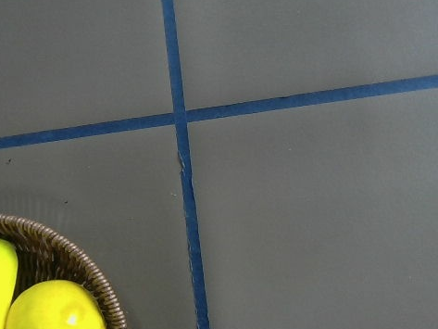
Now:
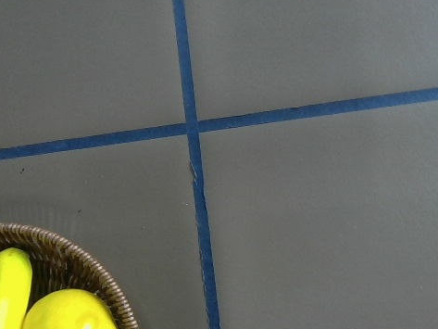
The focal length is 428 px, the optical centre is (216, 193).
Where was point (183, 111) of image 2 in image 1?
[171, 101]
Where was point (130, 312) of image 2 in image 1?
[116, 303]
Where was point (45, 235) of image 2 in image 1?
[31, 226]
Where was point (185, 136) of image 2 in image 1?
[173, 126]
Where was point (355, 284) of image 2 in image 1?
[344, 275]
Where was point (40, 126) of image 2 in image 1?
[26, 116]
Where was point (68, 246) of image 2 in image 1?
[53, 237]
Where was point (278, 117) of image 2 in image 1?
[266, 106]
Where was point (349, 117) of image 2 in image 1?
[338, 106]
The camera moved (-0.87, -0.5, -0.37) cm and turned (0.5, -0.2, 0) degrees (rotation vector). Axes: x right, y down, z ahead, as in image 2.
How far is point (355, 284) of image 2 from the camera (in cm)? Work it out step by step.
In image 1: (344, 275)
Lens distortion: small
Corrected for the turn = (344, 275) rotated by (-0.5, 0.2, 0) degrees = (346, 279)
Shift in x = 346 − 355 = -9 px, too small to triangulate
Estimated depth ≈ 35.3 cm
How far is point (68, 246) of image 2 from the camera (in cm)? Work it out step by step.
In image 1: (53, 237)
Lens distortion: small
Corrected for the turn = (53, 237) rotated by (-0.5, 0.2, 0) degrees = (55, 241)
Shift in x = 55 − 68 = -13 px
Pixels from centre = 55 − 216 = -161 px
Depth = (focal length × move right − pixels from centre × move ahead) / shift = (428 × (-0.87) − (-161) × (-0.37)) / (-13) = (-372.36 − 59.57) / (-13) = -431.93 / (-13) = 33.2 cm
